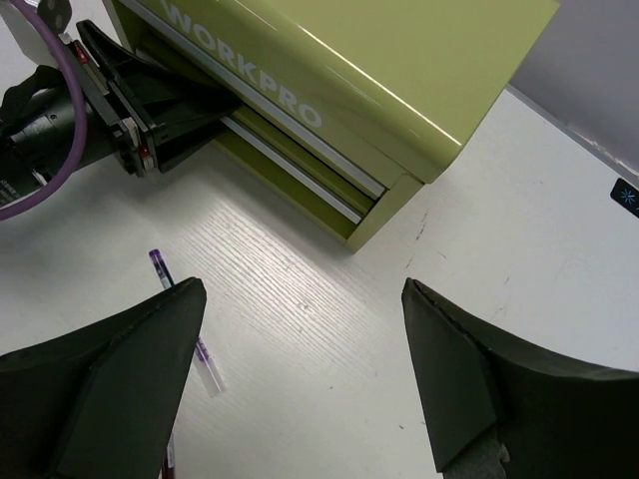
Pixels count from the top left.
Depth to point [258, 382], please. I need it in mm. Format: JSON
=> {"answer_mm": 348}
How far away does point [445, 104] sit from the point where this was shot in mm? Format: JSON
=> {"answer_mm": 204}
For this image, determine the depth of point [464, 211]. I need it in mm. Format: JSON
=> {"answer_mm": 426}
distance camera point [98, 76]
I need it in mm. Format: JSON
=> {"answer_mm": 269}
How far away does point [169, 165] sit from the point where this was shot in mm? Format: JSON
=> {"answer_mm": 336}
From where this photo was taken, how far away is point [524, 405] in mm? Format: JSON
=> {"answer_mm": 64}
